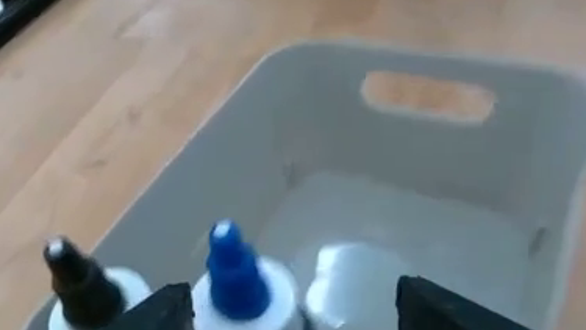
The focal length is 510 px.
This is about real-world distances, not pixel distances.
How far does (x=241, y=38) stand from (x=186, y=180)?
247 mm

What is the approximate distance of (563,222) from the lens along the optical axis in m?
0.255

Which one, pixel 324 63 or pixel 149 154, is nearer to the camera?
pixel 324 63

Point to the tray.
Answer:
(553, 121)

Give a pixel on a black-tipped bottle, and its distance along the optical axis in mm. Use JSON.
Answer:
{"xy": [88, 293], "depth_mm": 110}

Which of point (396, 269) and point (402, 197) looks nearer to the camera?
point (396, 269)

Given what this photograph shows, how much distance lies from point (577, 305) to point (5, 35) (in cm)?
52.8

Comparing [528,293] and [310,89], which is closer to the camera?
[528,293]

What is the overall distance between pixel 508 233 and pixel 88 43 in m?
0.395

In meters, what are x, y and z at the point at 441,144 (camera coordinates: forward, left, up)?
(0.262, -0.073, 0.010)

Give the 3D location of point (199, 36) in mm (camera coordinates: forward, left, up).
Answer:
(448, 83, 112)

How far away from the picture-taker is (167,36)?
0.456m

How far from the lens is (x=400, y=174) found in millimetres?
279

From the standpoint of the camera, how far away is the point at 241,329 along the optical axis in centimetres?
11.5

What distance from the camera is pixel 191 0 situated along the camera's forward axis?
50.8 centimetres

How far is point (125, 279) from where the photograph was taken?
0.126 metres

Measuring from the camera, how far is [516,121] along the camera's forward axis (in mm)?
246

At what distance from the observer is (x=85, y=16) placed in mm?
516

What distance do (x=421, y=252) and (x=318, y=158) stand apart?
0.080 meters
